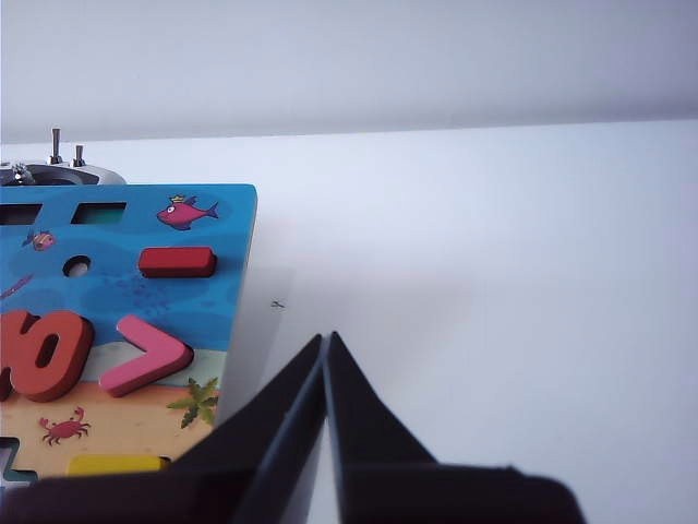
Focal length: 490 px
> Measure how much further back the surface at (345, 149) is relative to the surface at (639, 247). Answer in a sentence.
The extra depth of the surface at (345, 149) over the surface at (639, 247) is 0.164 metres.
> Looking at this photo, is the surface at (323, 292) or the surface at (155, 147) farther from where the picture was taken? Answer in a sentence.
Comparing the surface at (323, 292) with the surface at (155, 147), the object at greater depth is the surface at (155, 147).
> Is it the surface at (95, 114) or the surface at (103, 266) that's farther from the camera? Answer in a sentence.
Ranking the surface at (95, 114) and the surface at (103, 266) by depth, the farther comes out as the surface at (95, 114).
